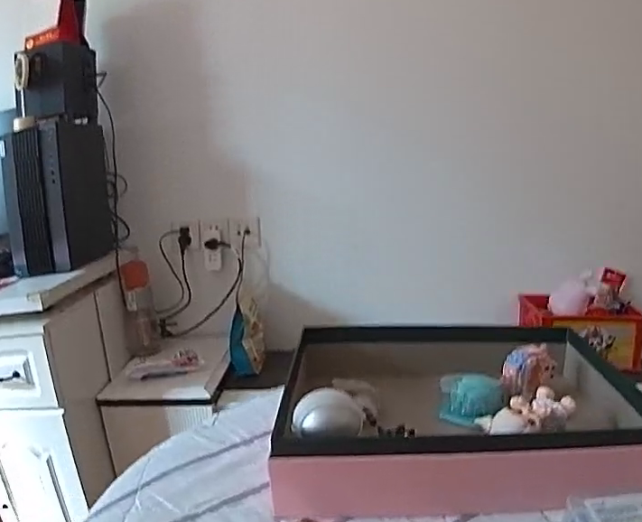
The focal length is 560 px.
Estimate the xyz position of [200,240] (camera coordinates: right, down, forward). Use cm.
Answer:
(-33.7, -6.5, 155.6)

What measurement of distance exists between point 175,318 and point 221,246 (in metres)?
0.251

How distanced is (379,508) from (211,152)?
1329 millimetres

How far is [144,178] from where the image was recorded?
1.542m

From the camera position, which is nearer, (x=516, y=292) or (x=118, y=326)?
(x=118, y=326)

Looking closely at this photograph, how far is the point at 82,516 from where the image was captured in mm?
1129

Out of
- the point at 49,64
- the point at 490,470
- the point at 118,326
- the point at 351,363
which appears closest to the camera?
the point at 490,470

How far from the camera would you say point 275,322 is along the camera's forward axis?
1.590m

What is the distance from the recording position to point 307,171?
152.4 centimetres

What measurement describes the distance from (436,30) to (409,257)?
661 millimetres

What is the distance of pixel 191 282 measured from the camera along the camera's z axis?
1.562 meters

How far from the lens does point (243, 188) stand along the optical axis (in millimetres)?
1539

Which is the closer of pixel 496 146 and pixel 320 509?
pixel 320 509

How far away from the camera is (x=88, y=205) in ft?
4.419

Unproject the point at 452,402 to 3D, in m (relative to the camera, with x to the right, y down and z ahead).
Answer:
(0.112, 0.117, 0.451)

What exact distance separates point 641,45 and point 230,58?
1206mm

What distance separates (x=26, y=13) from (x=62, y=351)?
3.009 feet

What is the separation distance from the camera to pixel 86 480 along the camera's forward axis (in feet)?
3.725

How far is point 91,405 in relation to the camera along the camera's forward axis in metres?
1.212

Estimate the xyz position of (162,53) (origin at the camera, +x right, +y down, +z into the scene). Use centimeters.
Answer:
(-44.6, -61.6, 148.9)

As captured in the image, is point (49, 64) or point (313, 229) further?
point (313, 229)

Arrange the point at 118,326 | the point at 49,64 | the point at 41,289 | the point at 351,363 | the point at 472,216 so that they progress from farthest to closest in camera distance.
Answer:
the point at 472,216, the point at 118,326, the point at 49,64, the point at 41,289, the point at 351,363

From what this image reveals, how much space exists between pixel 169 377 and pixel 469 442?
1.102 metres
